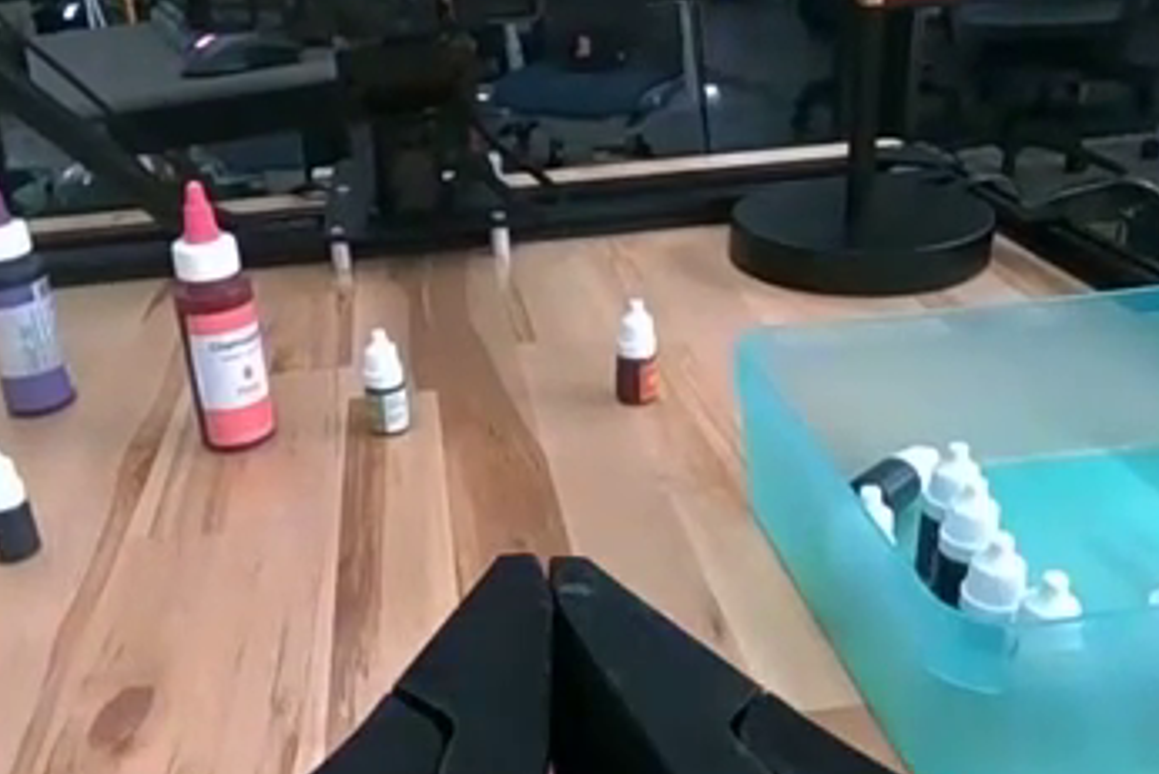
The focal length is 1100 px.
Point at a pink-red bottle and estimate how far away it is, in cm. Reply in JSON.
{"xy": [212, 289], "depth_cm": 47.5}
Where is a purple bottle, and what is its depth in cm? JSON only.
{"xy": [11, 286], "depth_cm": 53.2}
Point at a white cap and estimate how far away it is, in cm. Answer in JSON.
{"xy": [5, 494], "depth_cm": 42.8}
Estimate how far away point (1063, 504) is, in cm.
40.6
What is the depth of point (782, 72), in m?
3.934
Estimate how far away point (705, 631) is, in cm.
35.8
